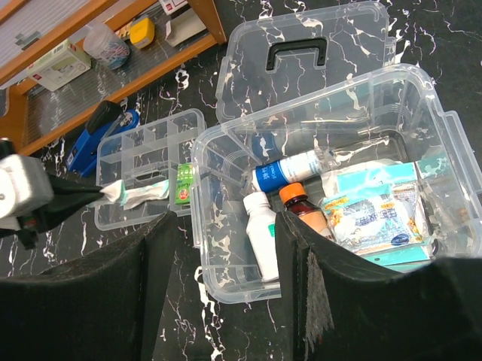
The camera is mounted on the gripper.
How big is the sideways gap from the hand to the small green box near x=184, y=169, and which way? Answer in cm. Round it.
7 cm to the left
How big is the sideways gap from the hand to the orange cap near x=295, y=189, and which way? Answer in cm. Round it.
7 cm to the right
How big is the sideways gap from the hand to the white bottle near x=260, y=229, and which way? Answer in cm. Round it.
3 cm to the right
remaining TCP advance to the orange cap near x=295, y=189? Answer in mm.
125 mm
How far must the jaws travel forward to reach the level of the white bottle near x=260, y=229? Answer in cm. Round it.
9 cm
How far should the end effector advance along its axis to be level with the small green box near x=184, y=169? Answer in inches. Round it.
8 in
